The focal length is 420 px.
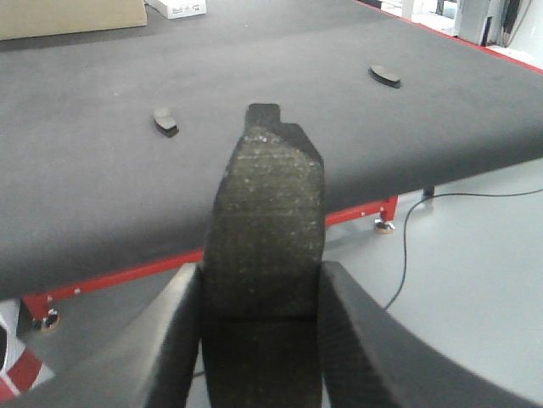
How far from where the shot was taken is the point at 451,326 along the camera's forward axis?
1.39m

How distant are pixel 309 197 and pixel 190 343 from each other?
0.157 feet

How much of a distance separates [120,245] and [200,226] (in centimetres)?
11.1

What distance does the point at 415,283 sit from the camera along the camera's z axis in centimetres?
154.0

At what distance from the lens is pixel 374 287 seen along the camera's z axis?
1.53 metres

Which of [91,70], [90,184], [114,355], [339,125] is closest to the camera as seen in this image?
[114,355]

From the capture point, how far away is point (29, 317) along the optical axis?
4.497 feet

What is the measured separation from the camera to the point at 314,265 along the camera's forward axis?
0.11m

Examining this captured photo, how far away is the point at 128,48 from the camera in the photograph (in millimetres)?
1177

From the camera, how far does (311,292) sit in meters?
0.11

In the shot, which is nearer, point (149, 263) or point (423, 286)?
point (149, 263)

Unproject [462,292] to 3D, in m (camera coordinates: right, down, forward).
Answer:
(0.715, 0.380, 1.499)

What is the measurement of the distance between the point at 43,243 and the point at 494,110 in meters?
0.79

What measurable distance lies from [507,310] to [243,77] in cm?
119.7

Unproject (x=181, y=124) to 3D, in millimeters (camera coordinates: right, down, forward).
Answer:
(-151, -115, 788)

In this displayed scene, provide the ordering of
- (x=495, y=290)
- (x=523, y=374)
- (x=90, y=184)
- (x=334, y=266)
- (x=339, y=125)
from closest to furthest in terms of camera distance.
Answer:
1. (x=334, y=266)
2. (x=90, y=184)
3. (x=339, y=125)
4. (x=523, y=374)
5. (x=495, y=290)

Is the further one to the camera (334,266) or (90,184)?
(90,184)

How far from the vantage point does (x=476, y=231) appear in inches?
69.10

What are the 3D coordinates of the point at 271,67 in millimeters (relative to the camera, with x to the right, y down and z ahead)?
(23, -286, 1015)

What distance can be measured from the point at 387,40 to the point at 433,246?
905 millimetres

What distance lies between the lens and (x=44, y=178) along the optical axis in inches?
25.97

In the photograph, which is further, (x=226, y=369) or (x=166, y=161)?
(x=166, y=161)

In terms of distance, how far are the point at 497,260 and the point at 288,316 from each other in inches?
69.75
